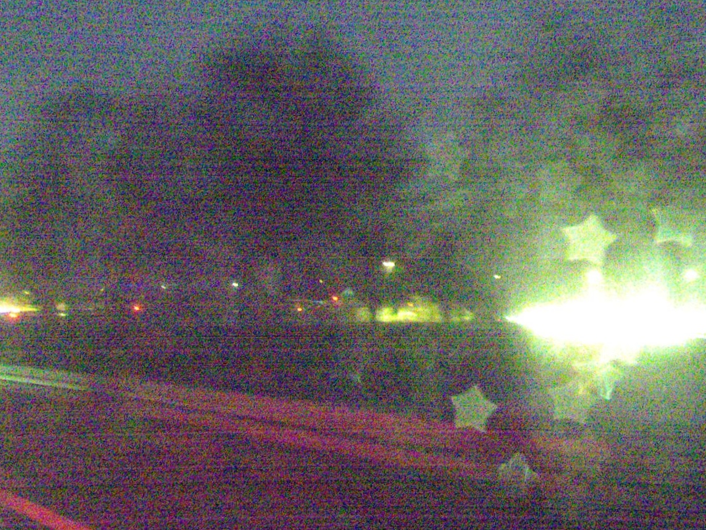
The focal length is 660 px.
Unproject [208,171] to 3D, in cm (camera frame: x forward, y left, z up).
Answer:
(1442, 306, 194)

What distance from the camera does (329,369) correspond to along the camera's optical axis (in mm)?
16992

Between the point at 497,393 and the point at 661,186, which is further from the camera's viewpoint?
the point at 661,186

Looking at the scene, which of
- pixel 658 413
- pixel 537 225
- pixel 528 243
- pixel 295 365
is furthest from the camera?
pixel 537 225

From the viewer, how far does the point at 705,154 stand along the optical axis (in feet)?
78.9

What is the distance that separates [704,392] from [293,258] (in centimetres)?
1107

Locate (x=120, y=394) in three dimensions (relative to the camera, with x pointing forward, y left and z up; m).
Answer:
(11.81, 4.09, -2.22)

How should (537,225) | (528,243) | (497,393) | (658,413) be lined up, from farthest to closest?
(537,225) > (528,243) > (497,393) > (658,413)

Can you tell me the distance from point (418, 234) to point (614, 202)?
29.4 feet

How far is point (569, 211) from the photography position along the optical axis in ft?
101

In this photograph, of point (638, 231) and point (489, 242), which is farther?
point (489, 242)

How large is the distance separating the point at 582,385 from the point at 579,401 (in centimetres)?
200

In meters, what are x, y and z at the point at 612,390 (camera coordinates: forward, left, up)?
(11.39, -4.66, -2.19)

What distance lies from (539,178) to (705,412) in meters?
27.0

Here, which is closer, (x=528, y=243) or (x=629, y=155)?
(x=629, y=155)

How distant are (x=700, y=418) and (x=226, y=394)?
7517 millimetres

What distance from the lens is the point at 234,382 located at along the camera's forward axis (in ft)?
44.3

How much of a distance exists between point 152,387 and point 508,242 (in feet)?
75.5

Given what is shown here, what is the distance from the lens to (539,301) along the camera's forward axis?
33.7 m

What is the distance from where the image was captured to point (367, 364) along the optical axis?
18.1 metres

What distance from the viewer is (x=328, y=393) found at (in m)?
11.2

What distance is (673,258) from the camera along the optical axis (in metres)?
35.9

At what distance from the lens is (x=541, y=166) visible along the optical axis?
32480mm
